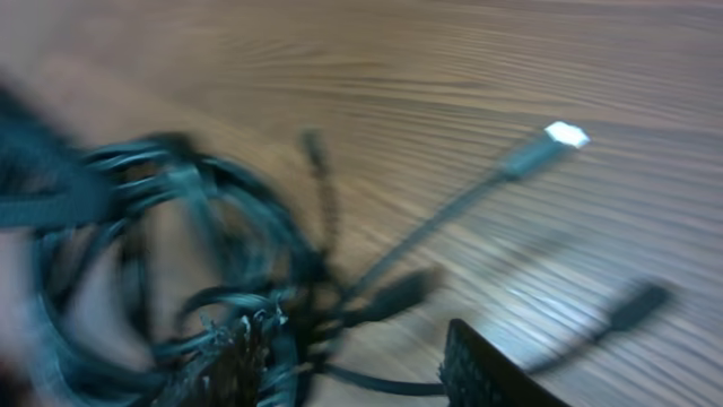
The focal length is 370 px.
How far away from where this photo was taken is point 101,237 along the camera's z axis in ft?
0.427

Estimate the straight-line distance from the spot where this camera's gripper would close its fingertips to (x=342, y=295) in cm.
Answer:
19.4

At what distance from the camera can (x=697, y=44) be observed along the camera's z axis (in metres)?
0.256

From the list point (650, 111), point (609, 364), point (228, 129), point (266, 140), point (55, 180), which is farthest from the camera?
point (228, 129)

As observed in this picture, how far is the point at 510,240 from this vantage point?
0.253 meters

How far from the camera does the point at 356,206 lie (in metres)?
0.311

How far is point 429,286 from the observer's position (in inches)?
10.34

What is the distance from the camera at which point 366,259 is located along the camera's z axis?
28.9cm

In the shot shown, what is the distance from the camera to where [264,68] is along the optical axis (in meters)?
0.429

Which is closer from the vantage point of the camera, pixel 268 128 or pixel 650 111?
pixel 650 111

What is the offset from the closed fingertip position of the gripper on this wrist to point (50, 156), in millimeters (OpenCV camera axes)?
(-99, -49, 22)

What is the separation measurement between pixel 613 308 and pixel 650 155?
0.105m

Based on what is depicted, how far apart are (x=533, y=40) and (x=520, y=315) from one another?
0.744 ft

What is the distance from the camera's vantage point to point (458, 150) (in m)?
0.294

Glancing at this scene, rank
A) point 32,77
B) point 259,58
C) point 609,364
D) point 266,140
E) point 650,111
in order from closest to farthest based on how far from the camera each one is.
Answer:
point 609,364
point 650,111
point 266,140
point 259,58
point 32,77

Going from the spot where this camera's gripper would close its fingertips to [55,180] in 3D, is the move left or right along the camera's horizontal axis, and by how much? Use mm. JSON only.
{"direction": "left", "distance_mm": 98}

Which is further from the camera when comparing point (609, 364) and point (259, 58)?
point (259, 58)

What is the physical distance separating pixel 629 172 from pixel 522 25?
0.521 feet

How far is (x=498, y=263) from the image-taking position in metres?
0.251

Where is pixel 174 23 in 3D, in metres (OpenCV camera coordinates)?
(-0.284, -0.275, 0.560)

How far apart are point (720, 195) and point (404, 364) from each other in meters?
0.220

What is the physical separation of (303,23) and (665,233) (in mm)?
405

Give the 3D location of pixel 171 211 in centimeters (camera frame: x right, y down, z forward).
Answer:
(-20.3, 1.1, 39.5)

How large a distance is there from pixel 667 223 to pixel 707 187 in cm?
3.3

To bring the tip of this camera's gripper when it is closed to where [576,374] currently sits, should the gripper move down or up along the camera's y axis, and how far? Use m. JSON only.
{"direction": "down", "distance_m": 0.066}

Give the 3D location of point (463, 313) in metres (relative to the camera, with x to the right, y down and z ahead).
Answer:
(0.071, 0.076, 0.247)

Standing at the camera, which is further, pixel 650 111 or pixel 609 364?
pixel 650 111
